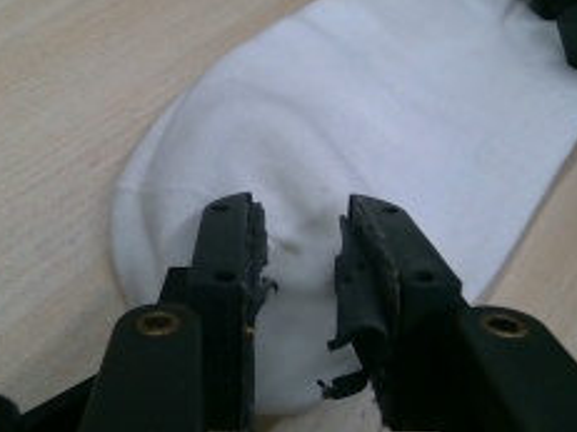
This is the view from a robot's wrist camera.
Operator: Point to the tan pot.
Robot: I don't see a tan pot.
